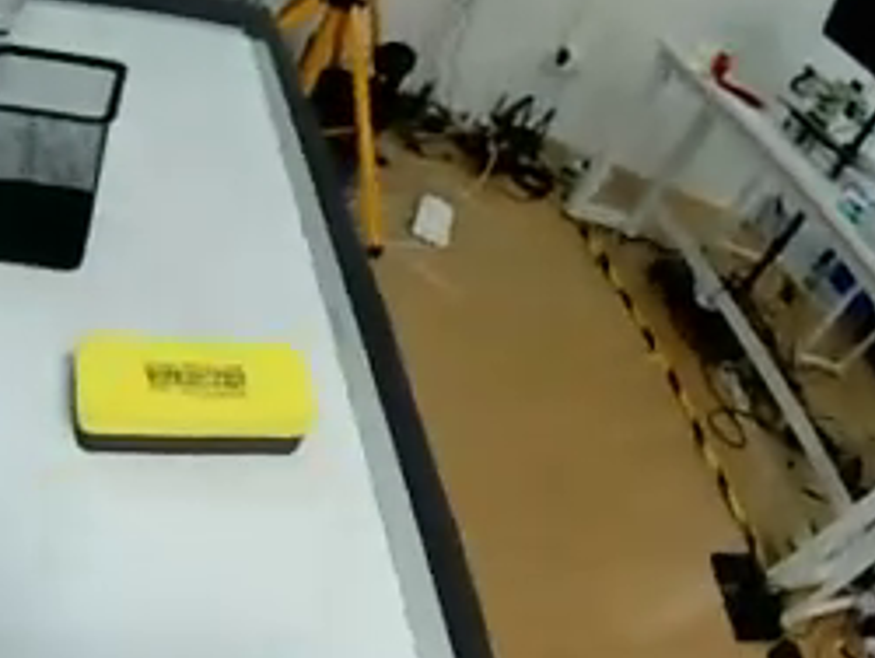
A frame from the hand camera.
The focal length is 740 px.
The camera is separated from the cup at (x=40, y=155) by 32.3 centimetres.
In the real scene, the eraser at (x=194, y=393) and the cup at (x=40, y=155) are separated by 14.2 centimetres, point to point.
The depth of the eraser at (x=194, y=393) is 32.4 centimetres.
